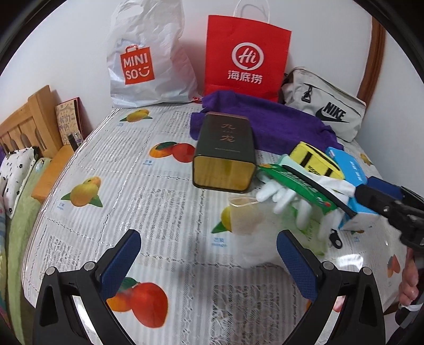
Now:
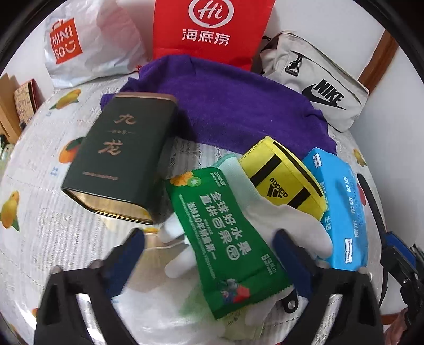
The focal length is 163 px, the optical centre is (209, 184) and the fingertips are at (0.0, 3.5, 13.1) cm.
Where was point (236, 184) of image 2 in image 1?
[295, 167]
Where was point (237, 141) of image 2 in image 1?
[282, 147]
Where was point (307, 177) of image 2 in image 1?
[329, 161]
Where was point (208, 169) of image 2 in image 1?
[274, 162]
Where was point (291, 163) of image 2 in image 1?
[318, 155]
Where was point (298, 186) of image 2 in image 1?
[325, 167]
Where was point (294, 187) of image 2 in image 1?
[323, 168]
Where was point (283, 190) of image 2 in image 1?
[317, 172]
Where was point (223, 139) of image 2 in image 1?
[273, 146]
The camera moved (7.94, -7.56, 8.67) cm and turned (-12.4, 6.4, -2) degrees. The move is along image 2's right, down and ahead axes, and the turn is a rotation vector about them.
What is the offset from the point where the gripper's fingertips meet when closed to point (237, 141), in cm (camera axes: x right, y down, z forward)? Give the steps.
In image 1: (282, 147)
Lens distortion: too large to triangulate
Depth ~ 19.3 cm
Right of the camera ~ 3.5 cm
Down from the camera ~ -5.3 cm
Offset = (right, down, depth) - fingertips = (3.5, -5.3, 19.3) - (0.0, 3.5, 13.1) = (3.5, -8.8, 6.2) cm
Would the fingertips close on that exact spot? no
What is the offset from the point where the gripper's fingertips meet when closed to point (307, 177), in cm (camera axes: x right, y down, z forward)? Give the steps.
In image 1: (329, 161)
Lens distortion: too large to triangulate
Depth ~ 14.2 cm
Right of the camera ~ 9.8 cm
Down from the camera ~ -0.7 cm
Offset = (right, down, depth) - fingertips = (9.8, -0.7, 14.2) - (0.0, 3.5, 13.1) = (9.8, -4.2, 1.1) cm
Would the fingertips close on that exact spot? no
